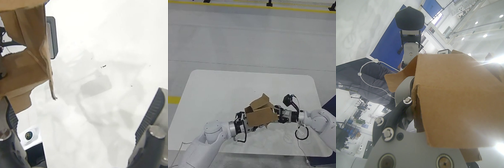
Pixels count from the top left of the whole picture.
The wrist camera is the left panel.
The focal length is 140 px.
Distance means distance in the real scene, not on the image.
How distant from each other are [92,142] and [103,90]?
3.97 inches

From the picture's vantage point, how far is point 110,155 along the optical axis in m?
0.23

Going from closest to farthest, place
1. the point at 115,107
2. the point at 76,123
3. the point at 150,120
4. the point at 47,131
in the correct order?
the point at 150,120 < the point at 115,107 < the point at 76,123 < the point at 47,131

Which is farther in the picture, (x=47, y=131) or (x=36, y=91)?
(x=36, y=91)

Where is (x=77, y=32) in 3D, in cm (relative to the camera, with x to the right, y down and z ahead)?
(-1.3, -14.7, 39.9)

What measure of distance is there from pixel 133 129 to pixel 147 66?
11.5 cm

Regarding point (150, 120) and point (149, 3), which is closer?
point (150, 120)

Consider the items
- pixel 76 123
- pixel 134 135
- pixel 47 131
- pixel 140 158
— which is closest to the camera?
pixel 140 158

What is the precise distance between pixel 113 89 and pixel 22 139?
2.133 feet

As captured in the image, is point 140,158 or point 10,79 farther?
point 10,79

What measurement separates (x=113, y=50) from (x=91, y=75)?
0.233 feet

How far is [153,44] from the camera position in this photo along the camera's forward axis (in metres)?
0.27

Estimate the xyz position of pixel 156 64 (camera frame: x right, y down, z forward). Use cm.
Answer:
(12.8, -3.4, 25.0)

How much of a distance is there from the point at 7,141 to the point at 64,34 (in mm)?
398

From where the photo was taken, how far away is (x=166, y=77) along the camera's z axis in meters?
0.23

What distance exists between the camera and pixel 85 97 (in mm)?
297

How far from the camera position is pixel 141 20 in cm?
30.3

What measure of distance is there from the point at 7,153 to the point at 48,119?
263mm

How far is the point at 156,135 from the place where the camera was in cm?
7.2

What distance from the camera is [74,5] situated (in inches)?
18.31

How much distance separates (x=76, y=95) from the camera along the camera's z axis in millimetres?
310

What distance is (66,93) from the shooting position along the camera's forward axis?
0.33 m

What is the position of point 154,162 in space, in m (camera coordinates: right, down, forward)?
(0.033, 0.036, 0.063)
